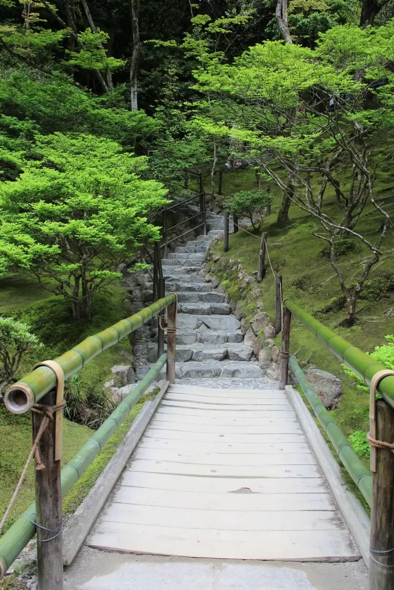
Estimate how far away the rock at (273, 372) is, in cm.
623.8
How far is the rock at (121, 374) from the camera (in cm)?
585.2
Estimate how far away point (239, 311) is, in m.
8.195
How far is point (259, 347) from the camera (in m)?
6.971
